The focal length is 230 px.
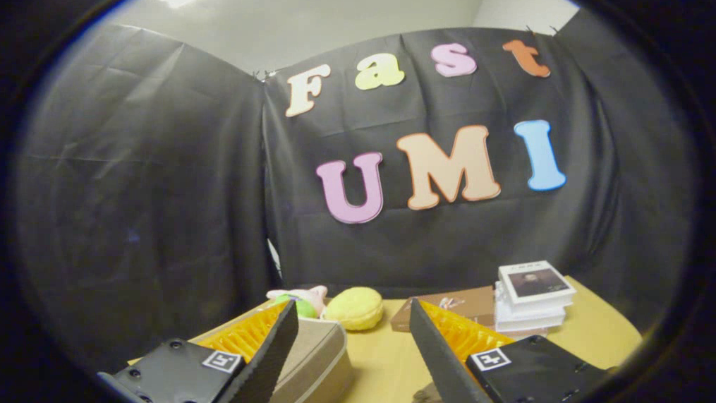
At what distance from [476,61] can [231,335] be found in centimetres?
123.6

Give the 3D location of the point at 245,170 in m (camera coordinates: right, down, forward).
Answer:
(-0.568, -0.187, 1.072)

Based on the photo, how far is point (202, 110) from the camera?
33.03 inches

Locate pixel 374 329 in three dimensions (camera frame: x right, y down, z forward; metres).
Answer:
(0.045, 0.409, 0.552)

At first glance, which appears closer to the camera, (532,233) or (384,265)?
(532,233)

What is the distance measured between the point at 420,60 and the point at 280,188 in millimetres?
1033

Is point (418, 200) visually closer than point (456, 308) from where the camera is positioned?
No

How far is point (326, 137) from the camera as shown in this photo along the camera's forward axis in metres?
1.092

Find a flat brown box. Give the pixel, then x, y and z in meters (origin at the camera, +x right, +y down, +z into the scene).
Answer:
(453,304), at (0.260, 0.316, 0.529)

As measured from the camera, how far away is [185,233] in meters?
0.693

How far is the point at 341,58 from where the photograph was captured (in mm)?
1055

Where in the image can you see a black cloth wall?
(143, 184)

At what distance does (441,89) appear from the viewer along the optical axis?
856 mm

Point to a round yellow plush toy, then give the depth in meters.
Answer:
[355, 307], 0.565 meters

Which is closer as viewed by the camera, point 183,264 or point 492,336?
point 492,336

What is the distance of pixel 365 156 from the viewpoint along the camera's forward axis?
1.000 m

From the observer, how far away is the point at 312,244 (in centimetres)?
112.2

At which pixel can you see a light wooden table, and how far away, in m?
(391, 368), 0.375 m

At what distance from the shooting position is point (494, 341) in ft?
0.252

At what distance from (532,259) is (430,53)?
115.1cm

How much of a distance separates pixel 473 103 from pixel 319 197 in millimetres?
867
